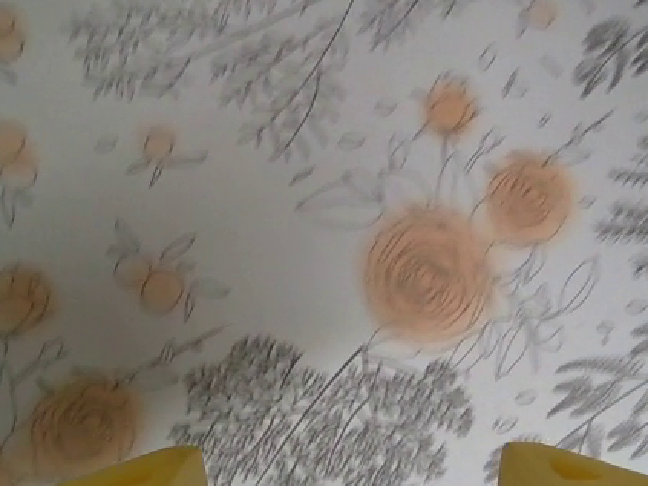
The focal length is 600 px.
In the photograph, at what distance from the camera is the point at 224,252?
174mm

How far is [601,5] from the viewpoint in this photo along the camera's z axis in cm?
20.3

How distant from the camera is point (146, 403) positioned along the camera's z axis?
16.4 cm

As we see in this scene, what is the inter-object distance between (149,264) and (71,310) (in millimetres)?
24

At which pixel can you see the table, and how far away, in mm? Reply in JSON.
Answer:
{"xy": [307, 115], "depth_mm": 184}

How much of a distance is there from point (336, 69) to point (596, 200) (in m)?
0.09

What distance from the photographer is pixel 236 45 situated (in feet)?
0.61

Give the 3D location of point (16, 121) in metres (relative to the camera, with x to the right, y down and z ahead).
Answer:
(-0.088, -0.035, 0.173)

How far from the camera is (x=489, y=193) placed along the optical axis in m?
0.19

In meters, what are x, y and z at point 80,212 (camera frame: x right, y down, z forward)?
(-0.069, -0.009, 0.171)

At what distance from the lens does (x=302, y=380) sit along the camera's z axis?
17.1 cm

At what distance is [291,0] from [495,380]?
13.3 cm

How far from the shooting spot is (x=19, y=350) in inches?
6.42

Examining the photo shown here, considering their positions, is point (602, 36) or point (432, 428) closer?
point (432, 428)

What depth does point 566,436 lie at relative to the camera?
0.580 ft

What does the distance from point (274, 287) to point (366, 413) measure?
0.04 meters
